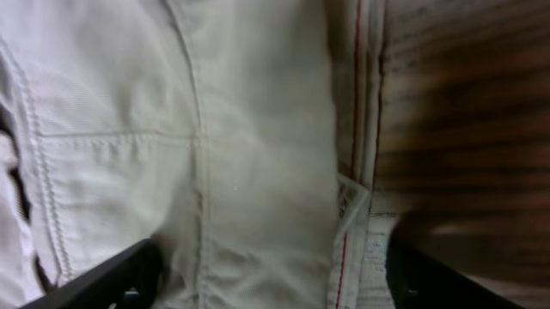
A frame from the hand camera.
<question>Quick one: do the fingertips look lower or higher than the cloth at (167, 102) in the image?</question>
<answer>lower</answer>
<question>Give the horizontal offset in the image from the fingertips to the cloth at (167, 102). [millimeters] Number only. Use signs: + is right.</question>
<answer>-33</answer>
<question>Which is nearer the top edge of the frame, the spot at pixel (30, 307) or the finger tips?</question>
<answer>the finger tips</answer>
